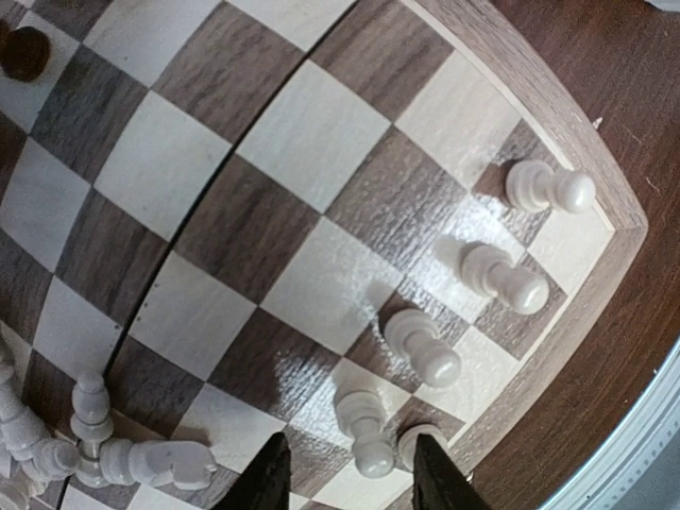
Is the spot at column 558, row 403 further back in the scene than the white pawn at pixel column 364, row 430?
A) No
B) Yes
B) Yes
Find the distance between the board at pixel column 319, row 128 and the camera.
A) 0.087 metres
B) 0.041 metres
A) 0.087 metres
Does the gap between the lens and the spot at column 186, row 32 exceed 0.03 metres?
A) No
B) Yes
B) Yes
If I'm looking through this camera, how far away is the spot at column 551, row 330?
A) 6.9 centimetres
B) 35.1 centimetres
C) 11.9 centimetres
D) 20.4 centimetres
C) 11.9 centimetres
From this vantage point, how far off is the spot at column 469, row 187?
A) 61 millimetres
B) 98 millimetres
B) 98 millimetres
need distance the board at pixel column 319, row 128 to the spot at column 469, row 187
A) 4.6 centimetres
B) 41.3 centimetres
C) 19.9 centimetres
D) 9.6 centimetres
A) 4.6 centimetres
